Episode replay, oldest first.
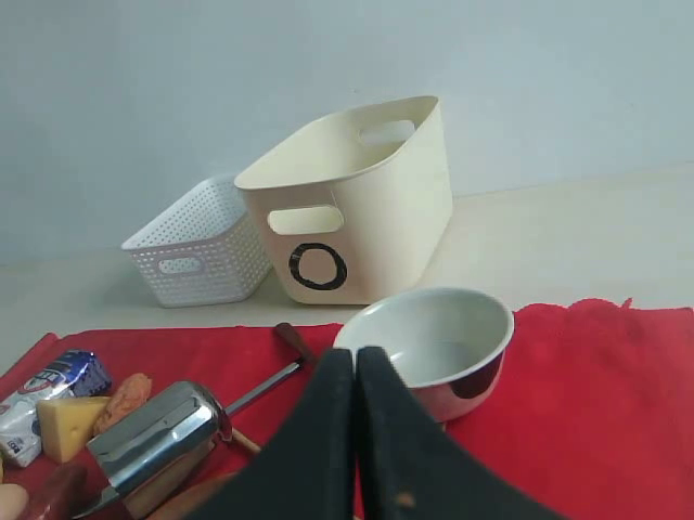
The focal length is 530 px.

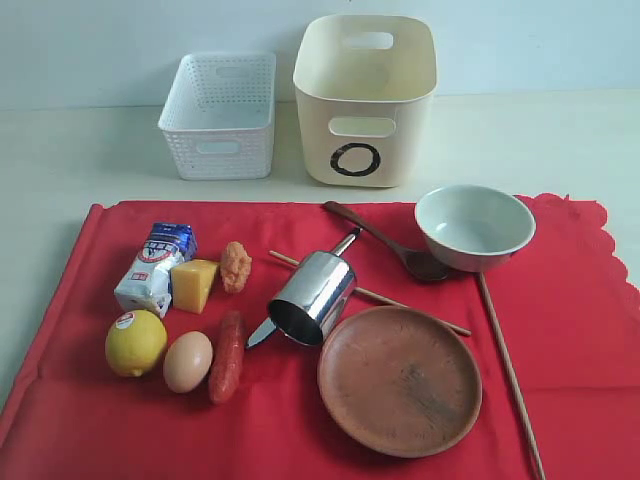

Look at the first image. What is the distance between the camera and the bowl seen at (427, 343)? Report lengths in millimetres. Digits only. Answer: 419
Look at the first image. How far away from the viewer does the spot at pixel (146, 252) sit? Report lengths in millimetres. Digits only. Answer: 632
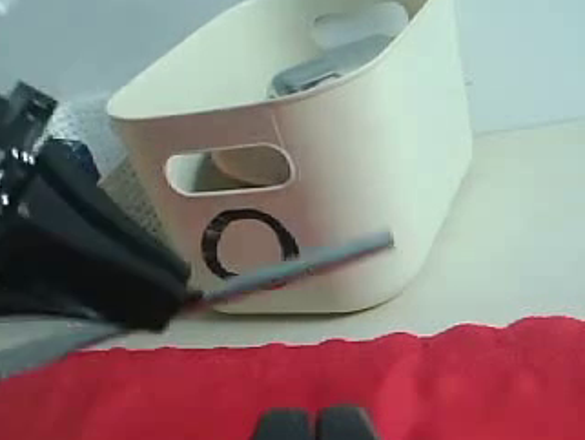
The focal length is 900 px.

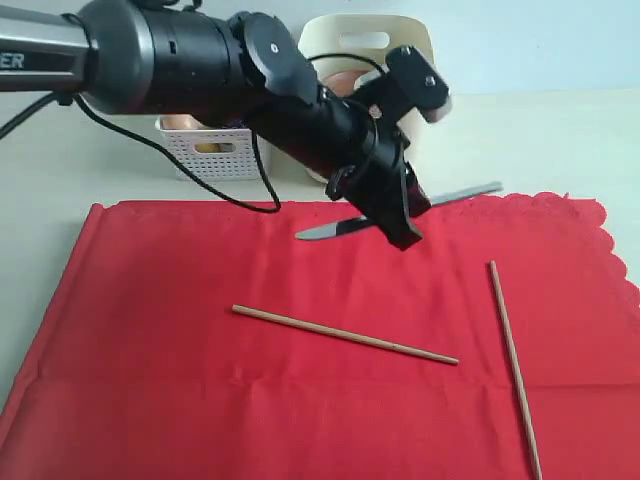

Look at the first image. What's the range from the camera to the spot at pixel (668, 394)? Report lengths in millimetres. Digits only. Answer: 344
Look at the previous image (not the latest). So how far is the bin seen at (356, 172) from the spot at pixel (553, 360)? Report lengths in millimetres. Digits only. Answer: 142
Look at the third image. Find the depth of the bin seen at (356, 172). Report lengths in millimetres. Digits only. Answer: 489
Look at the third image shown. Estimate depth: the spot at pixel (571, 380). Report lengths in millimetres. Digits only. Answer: 414
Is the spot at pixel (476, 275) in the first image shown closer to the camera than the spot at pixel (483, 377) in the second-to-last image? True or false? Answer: false
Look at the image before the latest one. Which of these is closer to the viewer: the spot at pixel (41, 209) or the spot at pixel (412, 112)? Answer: spot at pixel (41, 209)
